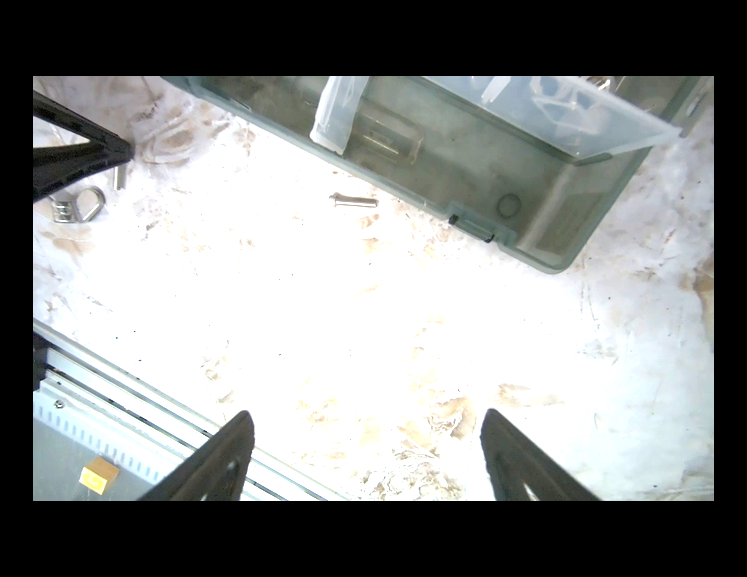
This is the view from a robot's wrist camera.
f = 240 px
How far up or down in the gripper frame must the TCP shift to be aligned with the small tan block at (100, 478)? Down by 0.229 meters.
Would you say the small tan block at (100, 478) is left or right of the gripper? Left.
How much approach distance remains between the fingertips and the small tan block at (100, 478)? 0.097 meters.
